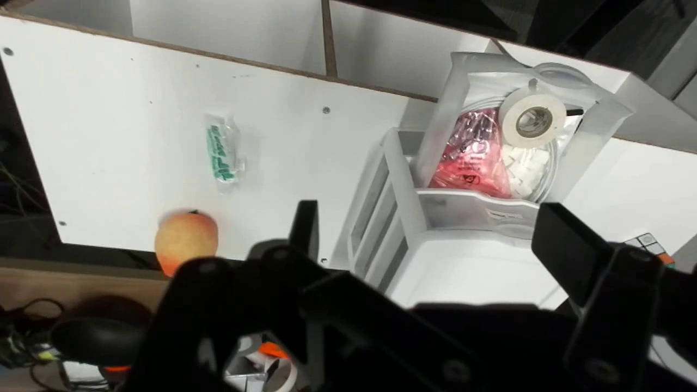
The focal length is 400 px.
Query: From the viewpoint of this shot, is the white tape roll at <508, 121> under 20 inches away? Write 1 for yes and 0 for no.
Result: 1
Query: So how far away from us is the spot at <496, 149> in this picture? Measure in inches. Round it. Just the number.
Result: 15
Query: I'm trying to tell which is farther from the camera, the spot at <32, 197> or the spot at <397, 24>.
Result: spot at <32, 197>
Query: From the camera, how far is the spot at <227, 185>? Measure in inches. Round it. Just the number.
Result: 19
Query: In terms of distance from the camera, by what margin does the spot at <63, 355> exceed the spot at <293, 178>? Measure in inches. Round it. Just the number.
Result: 9
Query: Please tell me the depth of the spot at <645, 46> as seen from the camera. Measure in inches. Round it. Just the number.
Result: 49
